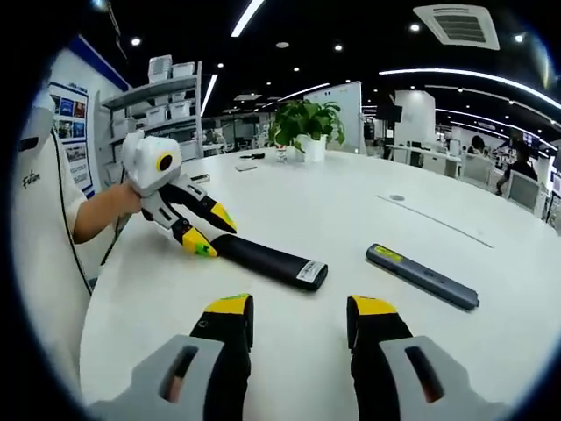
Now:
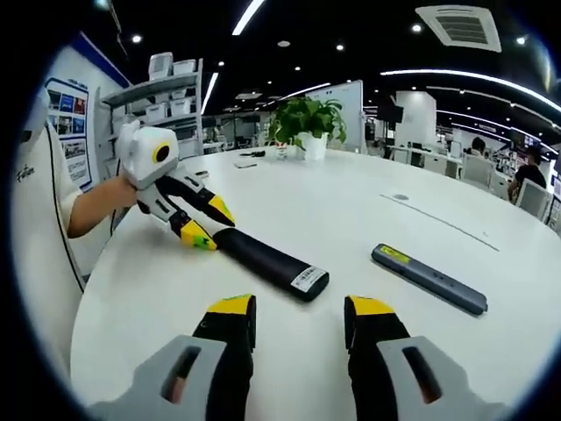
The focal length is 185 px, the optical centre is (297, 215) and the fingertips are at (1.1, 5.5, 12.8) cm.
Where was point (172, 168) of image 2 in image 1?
[175, 177]
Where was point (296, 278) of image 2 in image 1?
[300, 272]
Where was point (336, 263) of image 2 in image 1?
[332, 262]
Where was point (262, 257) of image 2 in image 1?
[263, 258]
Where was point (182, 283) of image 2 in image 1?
[186, 287]
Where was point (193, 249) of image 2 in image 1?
[194, 256]
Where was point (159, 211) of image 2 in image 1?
[162, 219]
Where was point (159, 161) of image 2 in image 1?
[163, 170]
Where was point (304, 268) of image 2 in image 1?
[304, 263]
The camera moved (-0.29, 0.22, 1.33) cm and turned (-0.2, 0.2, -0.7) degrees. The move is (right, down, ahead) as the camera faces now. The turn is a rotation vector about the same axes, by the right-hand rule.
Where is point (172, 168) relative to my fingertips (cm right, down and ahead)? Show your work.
Match in image 1: (175, 177)
Lens distortion: too large to triangulate
Depth ≈ 20.7 cm
Right of the camera ≈ -17.2 cm
Down from the camera ≈ -6.4 cm
From the fingertips = (right, down, depth) - fingertips = (-17.2, -6.4, 20.7) - (1.1, 5.5, 12.8) = (-18.3, -11.9, 7.9) cm
Would the fingertips close on that exact spot? no
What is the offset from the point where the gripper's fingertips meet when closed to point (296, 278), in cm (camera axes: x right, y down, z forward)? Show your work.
Match in image 1: (300, 272)
Lens distortion: small
Corrected for the turn = (300, 272) rotated by (0.2, -0.2, 0.7) degrees = (299, 271)
Disparity in y = 271 - 278 = -7 px, too small to triangulate
Depth ≈ 14.8 cm
Right of the camera ≈ 0.0 cm
Down from the camera ≈ 5.3 cm
From the fingertips = (right, down, depth) - fingertips = (0.0, 5.3, 14.8) - (1.1, 5.5, 12.8) = (-1.1, -0.2, 2.0) cm
Would the fingertips close on that exact spot? no
